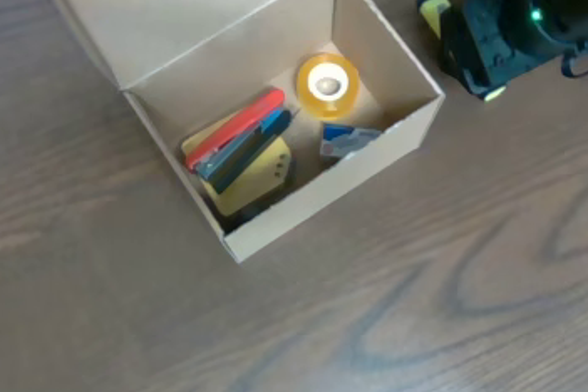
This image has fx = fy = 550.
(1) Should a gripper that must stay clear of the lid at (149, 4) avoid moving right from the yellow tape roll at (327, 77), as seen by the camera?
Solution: No
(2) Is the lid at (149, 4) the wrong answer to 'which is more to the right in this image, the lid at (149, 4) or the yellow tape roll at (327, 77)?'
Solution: Yes
